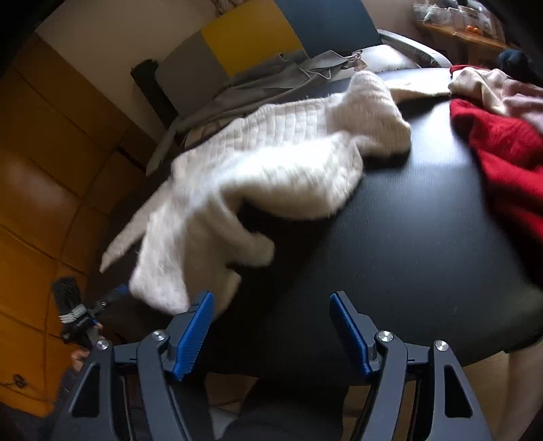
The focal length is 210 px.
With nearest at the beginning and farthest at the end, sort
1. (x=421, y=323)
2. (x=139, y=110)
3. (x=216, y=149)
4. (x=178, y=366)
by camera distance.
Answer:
(x=178, y=366) < (x=421, y=323) < (x=216, y=149) < (x=139, y=110)

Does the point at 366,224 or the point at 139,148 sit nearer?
the point at 366,224

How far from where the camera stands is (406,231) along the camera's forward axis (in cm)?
17.1

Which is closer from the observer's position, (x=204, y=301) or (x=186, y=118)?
(x=204, y=301)

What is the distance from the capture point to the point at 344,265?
0.19 metres

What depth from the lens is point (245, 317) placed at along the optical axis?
0.22 meters

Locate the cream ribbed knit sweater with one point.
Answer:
(272, 159)

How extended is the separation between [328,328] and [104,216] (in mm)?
1272

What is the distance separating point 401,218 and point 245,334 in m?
0.20

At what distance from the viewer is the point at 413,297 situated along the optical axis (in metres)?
0.14

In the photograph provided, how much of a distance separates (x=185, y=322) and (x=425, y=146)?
0.999 feet

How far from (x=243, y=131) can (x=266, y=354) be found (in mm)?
376

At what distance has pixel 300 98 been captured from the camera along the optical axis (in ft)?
1.26

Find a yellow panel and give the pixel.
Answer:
(251, 37)

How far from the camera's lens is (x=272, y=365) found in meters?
0.18

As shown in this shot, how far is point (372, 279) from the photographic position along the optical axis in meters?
0.17

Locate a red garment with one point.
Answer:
(502,153)

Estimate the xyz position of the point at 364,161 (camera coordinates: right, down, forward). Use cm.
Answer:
(11.9, -9.6, 23.1)

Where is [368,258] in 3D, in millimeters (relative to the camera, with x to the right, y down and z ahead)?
(93, 20, 182)

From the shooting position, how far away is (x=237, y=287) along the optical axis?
23.6 centimetres

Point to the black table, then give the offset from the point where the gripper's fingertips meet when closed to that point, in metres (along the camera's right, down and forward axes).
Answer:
[407,237], offset (0.130, -0.036, 0.039)
